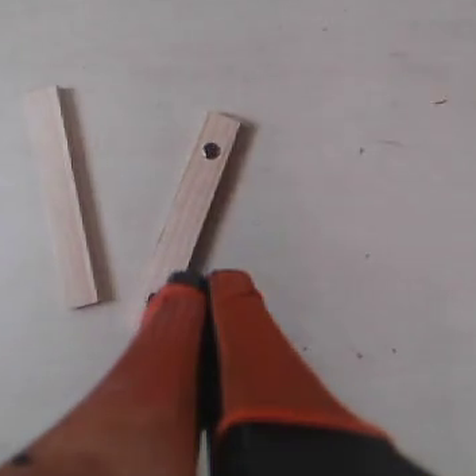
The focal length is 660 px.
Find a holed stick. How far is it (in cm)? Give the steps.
Position in the image: (194, 201)
Edges: (174, 199), (208, 212)
Apparent size = sqrt((208 - 174)**2 + (212 - 199)**2) = 36 px
True size ~ 1.8 cm
Distance from the camera = focal length * true size / apparent size = 660 * 1.8 / 36 = 33.0 cm
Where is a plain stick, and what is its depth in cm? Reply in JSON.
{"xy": [62, 193], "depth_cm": 33.0}
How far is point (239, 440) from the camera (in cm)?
6.9
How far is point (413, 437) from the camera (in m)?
0.277
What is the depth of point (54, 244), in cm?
32.6
